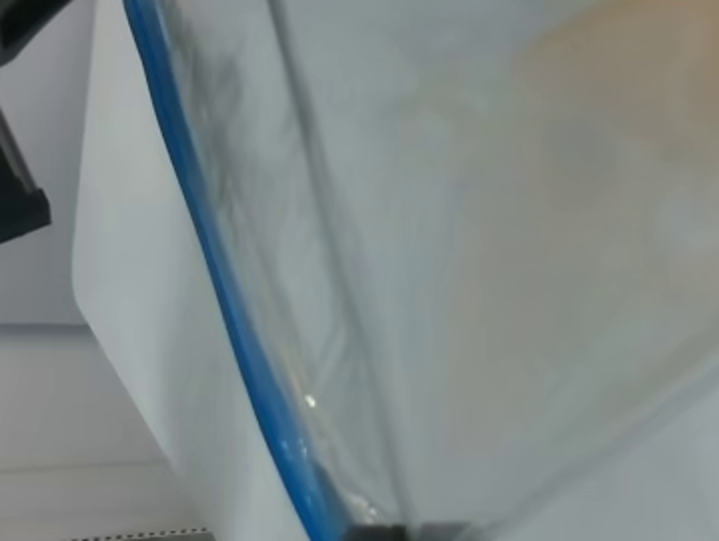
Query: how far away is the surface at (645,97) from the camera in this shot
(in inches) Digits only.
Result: 10.8
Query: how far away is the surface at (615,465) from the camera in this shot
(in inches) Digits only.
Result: 11.1
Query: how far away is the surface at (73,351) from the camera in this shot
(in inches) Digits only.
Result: 46.6
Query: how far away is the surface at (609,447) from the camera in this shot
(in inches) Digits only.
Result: 11.1
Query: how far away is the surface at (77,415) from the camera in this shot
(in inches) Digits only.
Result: 48.5
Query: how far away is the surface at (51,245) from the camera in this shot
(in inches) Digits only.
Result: 32.4
